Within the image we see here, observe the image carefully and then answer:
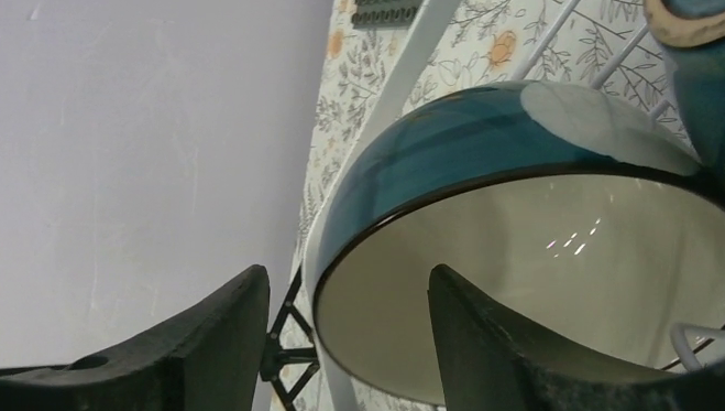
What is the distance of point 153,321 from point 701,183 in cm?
58.1

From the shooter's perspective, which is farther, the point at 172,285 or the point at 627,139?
the point at 172,285

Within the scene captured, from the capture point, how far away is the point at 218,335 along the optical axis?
0.306ft

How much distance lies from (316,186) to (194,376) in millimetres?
433

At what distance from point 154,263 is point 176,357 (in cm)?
51.5

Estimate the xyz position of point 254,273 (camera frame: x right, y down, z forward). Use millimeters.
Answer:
(-30, 19, 133)

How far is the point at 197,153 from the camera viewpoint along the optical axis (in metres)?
0.53

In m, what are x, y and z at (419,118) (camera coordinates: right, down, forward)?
(0.015, -0.023, 0.127)

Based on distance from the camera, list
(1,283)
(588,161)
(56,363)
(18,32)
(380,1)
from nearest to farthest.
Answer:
1. (588,161)
2. (380,1)
3. (18,32)
4. (1,283)
5. (56,363)

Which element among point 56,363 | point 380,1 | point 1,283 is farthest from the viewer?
point 56,363

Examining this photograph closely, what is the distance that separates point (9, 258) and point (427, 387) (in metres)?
0.50

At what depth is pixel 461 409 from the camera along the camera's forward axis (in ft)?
0.35

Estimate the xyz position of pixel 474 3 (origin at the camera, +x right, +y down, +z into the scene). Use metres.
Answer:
(0.069, -0.124, 0.296)

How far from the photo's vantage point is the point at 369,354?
0.15 meters

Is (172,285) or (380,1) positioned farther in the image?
(172,285)

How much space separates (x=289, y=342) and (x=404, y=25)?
0.31m

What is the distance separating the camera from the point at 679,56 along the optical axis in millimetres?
79

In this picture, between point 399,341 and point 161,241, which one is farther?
point 161,241

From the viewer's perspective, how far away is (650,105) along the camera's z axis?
194 mm

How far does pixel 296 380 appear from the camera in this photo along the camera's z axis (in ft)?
1.50

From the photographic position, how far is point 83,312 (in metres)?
0.52

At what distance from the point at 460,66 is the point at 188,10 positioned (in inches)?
12.90

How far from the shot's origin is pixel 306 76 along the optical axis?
563mm
